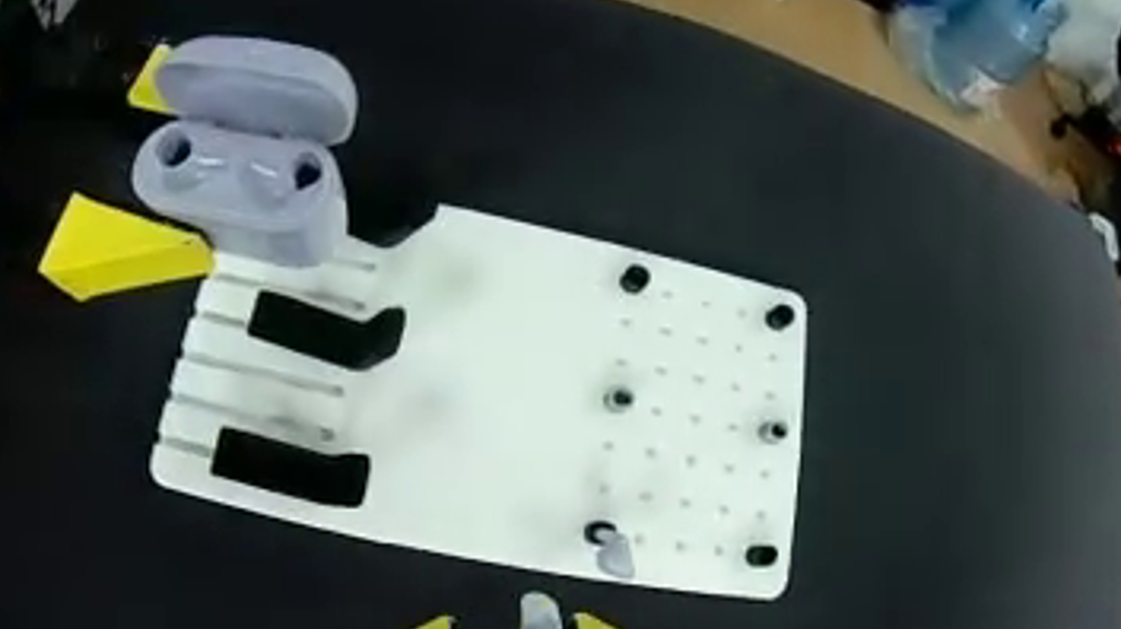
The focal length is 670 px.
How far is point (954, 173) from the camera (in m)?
0.406
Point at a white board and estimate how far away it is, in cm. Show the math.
Location: (493, 433)
Endpoints: (461, 558), (527, 228)
Apparent size = √((527 - 461)² + (558 - 228)²) = 337 px
True size ≈ 15.7 cm
Depth = focal length × true size / apparent size = 670 × 15.7 / 337 = 31.2 cm
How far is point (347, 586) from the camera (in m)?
0.269
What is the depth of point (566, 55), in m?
0.363
